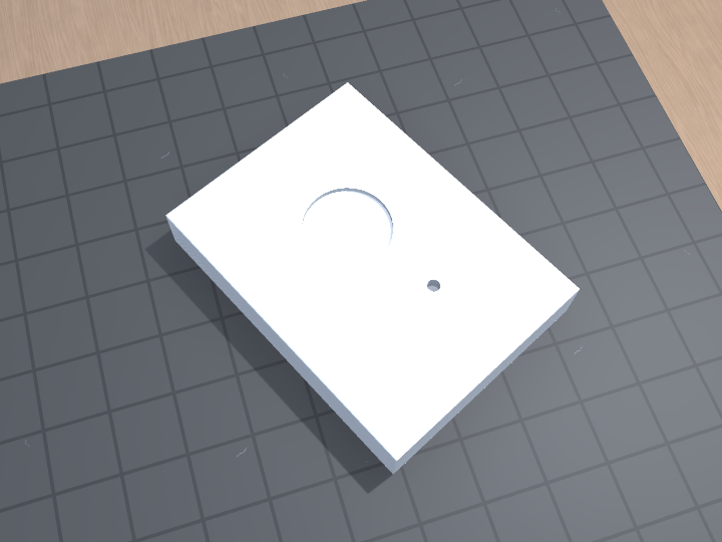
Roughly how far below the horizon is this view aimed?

64°.

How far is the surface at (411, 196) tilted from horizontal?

0°.

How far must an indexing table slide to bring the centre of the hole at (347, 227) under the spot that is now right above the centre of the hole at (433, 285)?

6 cm.

